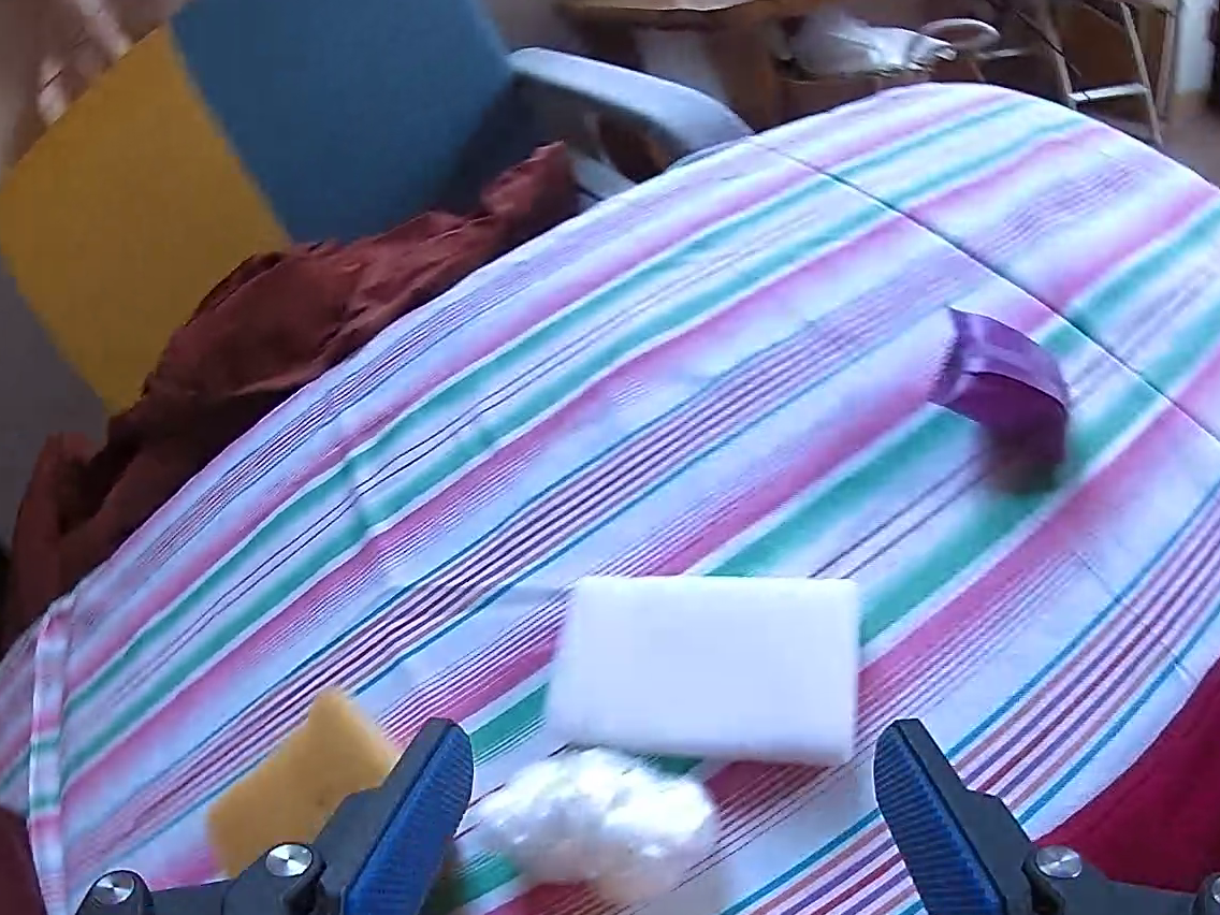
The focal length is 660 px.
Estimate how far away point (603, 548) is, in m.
0.254
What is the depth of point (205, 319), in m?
0.436
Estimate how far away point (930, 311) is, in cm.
27.4
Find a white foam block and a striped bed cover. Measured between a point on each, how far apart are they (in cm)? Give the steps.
White foam block: pixel (671, 666), depth: about 19.9 cm
Striped bed cover: pixel (695, 379), depth: about 28.7 cm
Gap across the image: about 11.1 cm
Depth gap = 28.7 - 19.9 = 8.8 cm
Distance = sqrt(gap across the image^2 + depth gap^2) = sqrt(11.1^2 + 8.8^2) = 14.2 cm
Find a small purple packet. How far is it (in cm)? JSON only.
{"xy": [999, 379], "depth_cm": 21.0}
